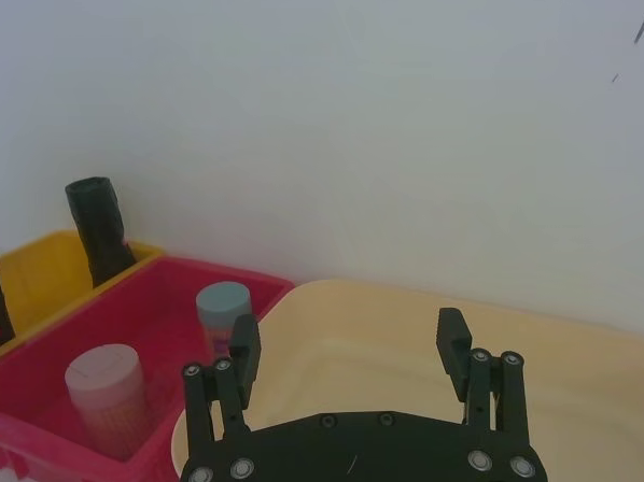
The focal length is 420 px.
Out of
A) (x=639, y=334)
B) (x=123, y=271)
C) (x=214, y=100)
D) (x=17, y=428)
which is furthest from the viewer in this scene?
(x=123, y=271)

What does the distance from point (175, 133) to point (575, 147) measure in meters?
0.37

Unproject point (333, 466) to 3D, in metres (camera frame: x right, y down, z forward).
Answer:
(0.003, 0.055, 0.102)

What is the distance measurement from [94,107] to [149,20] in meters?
0.13

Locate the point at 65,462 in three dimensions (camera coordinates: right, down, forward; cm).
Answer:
(-15.5, 13.4, 25.6)

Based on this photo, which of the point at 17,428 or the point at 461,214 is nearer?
the point at 17,428

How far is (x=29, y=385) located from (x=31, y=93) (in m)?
0.34

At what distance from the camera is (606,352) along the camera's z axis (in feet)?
1.15

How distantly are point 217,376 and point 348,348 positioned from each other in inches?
12.13

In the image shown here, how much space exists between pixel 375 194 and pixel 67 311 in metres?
0.31

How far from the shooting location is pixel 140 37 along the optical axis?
41.5 centimetres

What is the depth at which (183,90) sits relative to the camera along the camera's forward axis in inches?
16.63

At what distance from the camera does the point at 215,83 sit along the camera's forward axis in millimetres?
405

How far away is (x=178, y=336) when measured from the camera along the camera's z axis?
1.544ft

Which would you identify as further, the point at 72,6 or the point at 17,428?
the point at 72,6

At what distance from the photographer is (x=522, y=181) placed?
33.5 centimetres

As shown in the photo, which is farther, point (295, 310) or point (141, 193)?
point (141, 193)

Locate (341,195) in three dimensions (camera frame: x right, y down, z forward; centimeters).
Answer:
(1.9, -4.4, 40.6)

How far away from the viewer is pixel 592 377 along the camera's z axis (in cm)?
36.1

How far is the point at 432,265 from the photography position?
1.314 ft

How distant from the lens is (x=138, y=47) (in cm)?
42.1

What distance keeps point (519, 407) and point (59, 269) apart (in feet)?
1.95

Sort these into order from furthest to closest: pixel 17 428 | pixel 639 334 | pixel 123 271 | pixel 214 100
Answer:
pixel 123 271 > pixel 214 100 > pixel 639 334 > pixel 17 428
